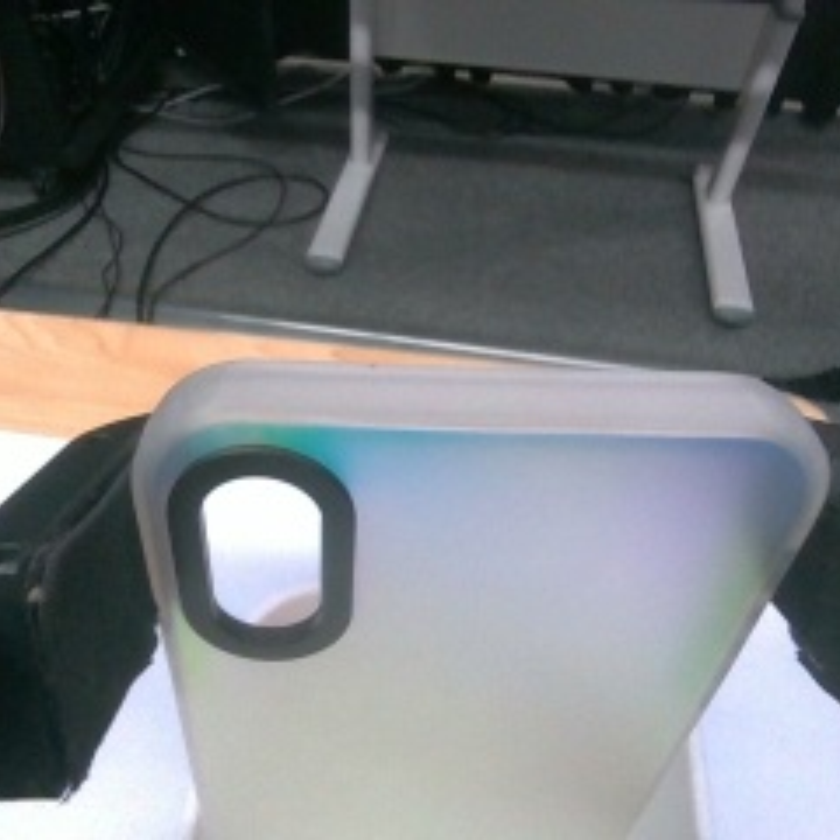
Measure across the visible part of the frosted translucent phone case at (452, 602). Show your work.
Physical size ~ 6.3 cm
Endpoints: (159, 602), (761, 602)
Apparent size = 761 - 159 = 602 px
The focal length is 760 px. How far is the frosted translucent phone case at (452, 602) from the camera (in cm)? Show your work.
Distance = focal length * physical size / apparent size = 760 * 6.3 / 602 = 8.0 cm
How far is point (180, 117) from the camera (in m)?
1.837
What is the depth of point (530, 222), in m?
1.592
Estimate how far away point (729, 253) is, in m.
1.469
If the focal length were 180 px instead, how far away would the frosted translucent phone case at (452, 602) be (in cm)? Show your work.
Distance = focal length * physical size / apparent size = 180 * 6.3 / 602 = 1.9 cm
